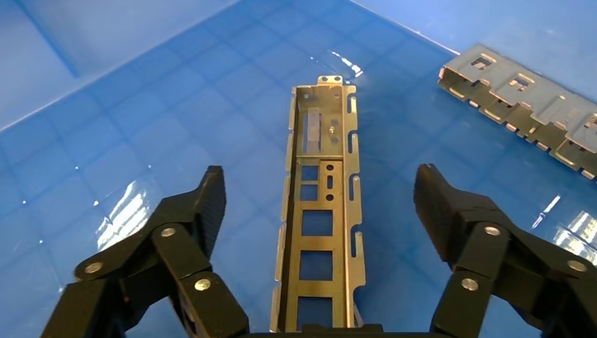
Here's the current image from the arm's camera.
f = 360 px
> Please verify whether the lens is less than 25 centimetres from the point at (x=90, y=251).
yes
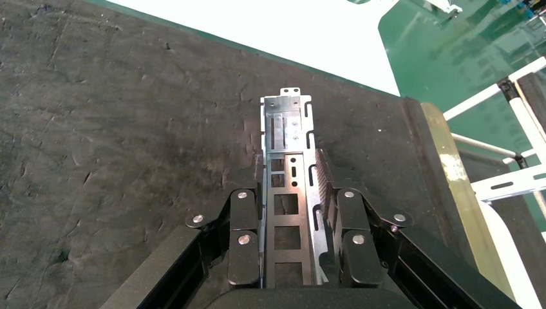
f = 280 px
> Please verify whether the lens is less than 30 centimetres from the matte black container near (x=129, y=129).
yes
